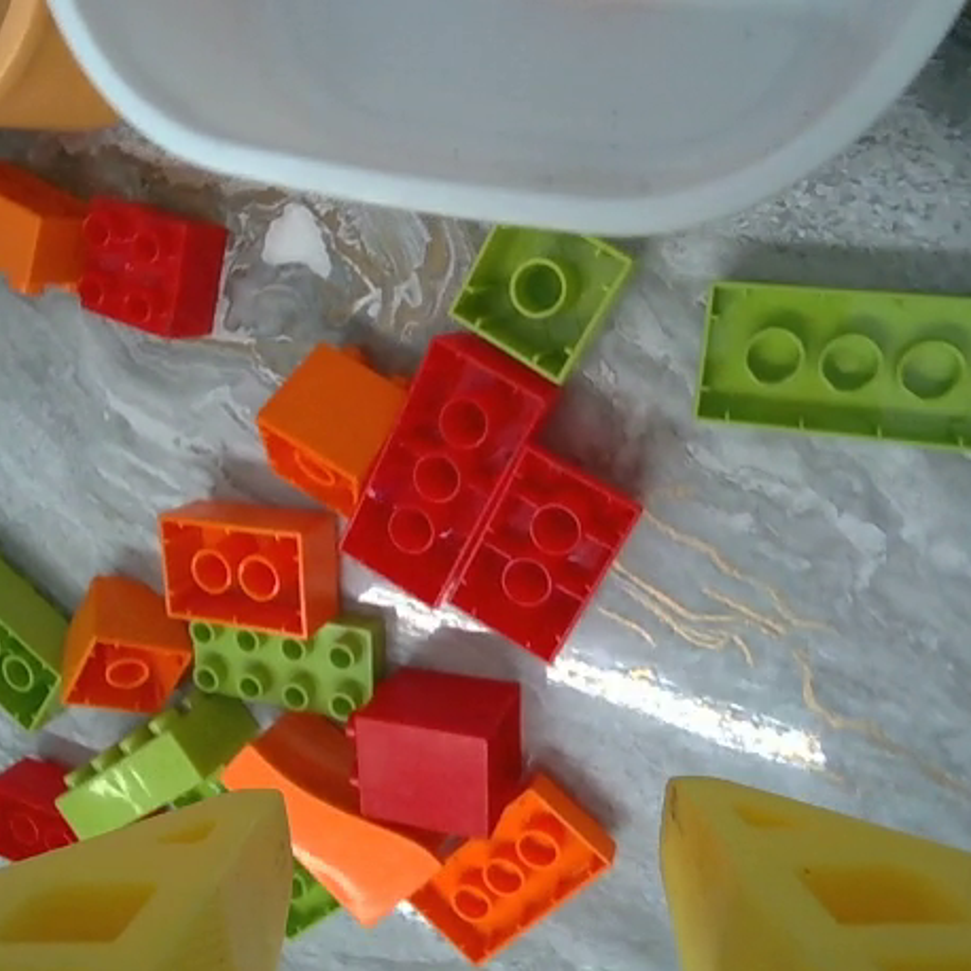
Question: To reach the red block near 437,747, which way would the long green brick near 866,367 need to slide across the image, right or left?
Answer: left

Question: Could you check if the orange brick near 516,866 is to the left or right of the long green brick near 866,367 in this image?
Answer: left

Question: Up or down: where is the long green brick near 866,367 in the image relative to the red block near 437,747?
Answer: up

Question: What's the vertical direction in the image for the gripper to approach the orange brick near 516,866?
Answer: down

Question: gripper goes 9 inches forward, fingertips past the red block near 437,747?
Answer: yes

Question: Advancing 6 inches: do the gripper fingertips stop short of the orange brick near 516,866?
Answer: no

